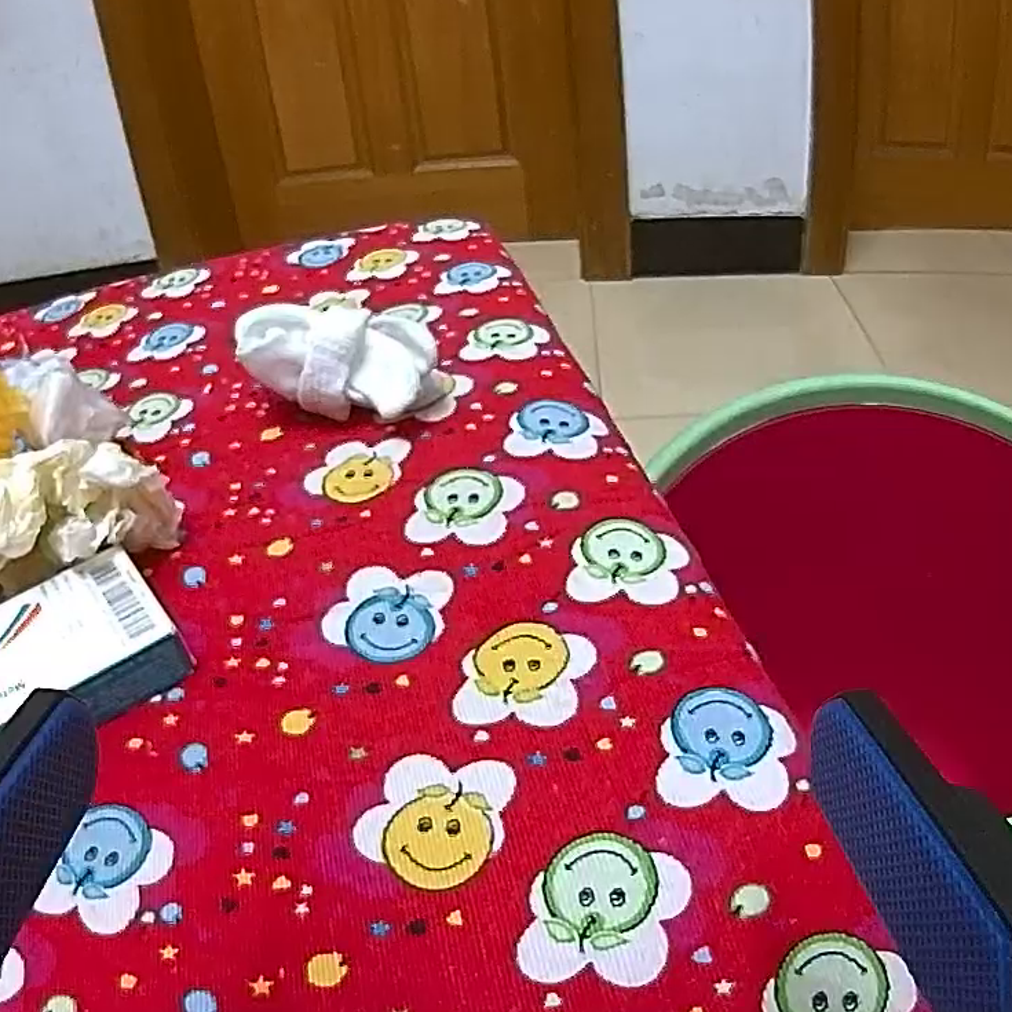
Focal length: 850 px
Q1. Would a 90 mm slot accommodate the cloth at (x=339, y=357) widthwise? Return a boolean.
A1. True

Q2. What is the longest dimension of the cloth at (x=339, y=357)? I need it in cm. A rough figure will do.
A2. About 7 cm, I think.

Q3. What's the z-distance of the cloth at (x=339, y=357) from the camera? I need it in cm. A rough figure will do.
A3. It's roughly 32 cm from the lens.

